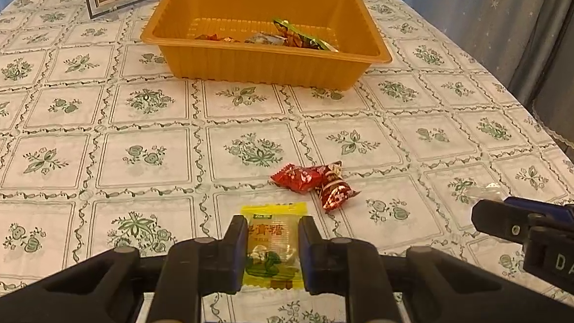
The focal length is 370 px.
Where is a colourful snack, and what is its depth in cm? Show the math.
Position in the image: (334, 191)
Edges: (324, 174), (342, 203)
Size in pixels = √((342 − 324)² + (203 − 174)²) = 34 px
Actual size ≈ 2.8 cm
Depth = focal length × actual size / size in pixels = 370 × 2.8 / 34 = 30.5 cm
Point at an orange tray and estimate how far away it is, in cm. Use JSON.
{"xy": [200, 4], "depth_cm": 52.3}
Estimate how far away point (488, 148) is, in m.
0.379
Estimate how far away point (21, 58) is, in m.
0.417
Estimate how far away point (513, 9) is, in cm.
111.2
